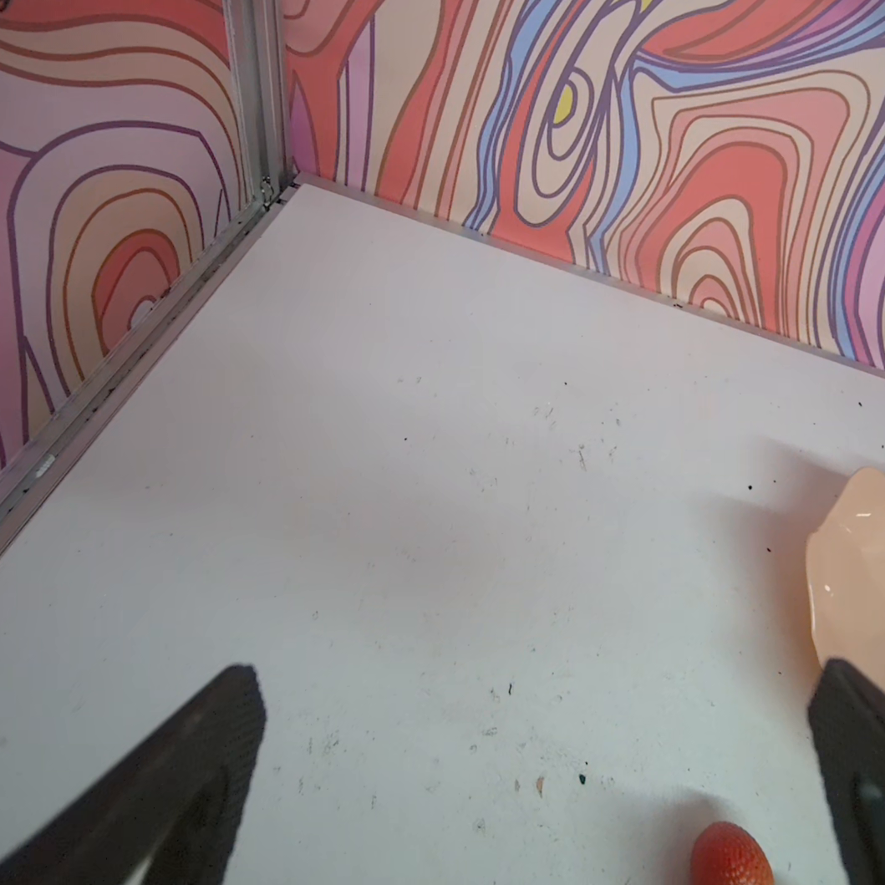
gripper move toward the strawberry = 4 inches to the right; 9 inches down; 3 inches forward
